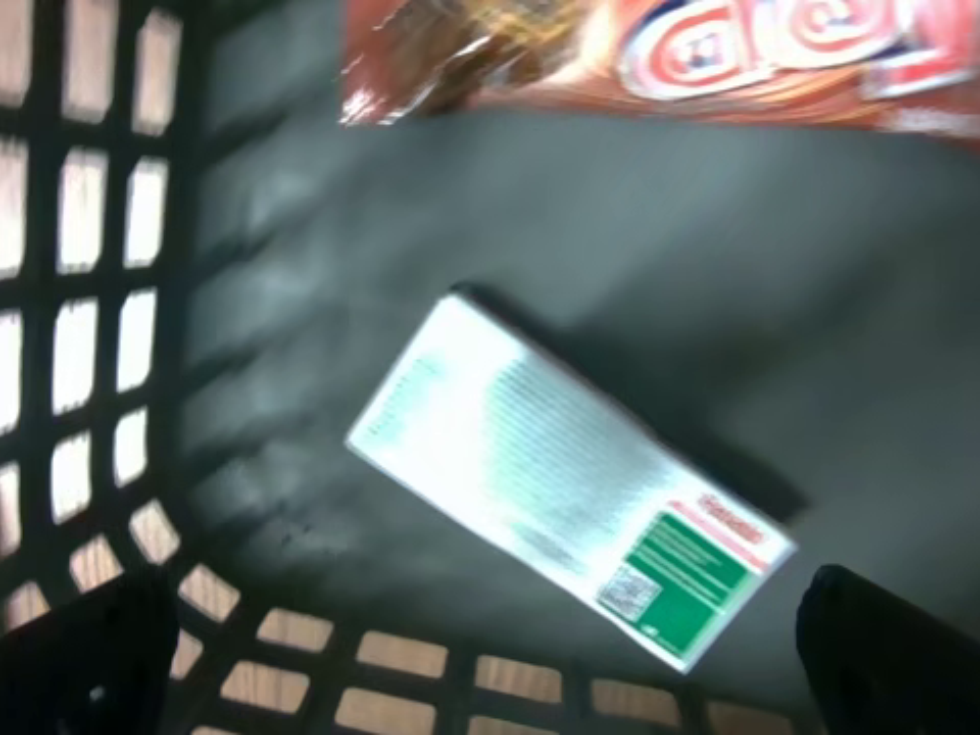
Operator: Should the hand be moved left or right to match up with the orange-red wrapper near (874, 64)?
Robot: right
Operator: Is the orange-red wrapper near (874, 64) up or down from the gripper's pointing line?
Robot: up
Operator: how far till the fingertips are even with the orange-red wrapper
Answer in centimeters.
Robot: 10.5 centimeters
